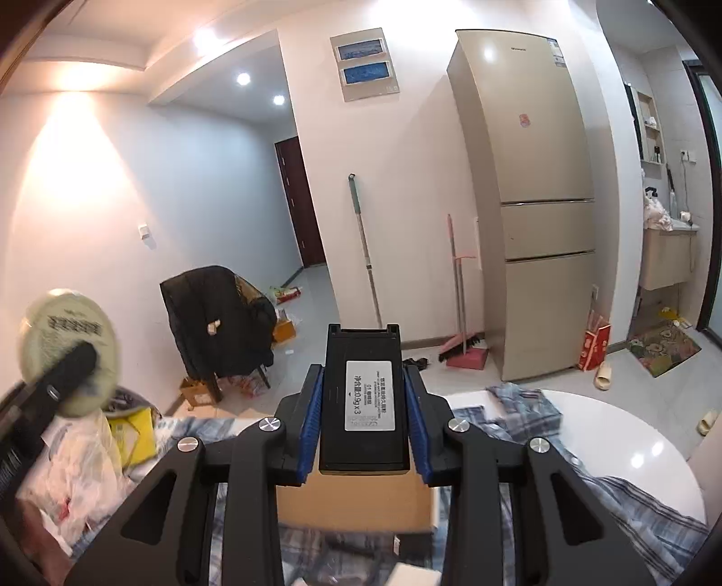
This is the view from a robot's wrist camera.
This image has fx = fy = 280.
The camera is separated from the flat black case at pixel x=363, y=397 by 10.4 centimetres.
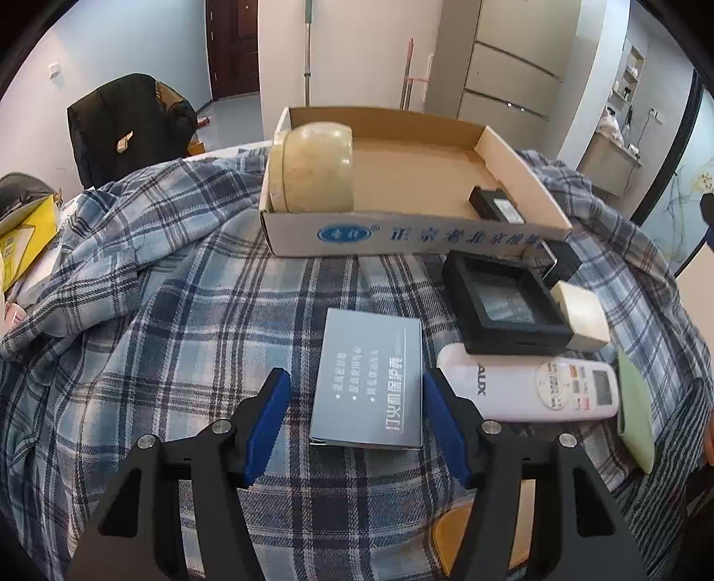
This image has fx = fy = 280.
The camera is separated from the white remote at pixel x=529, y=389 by 11.7 centimetres.
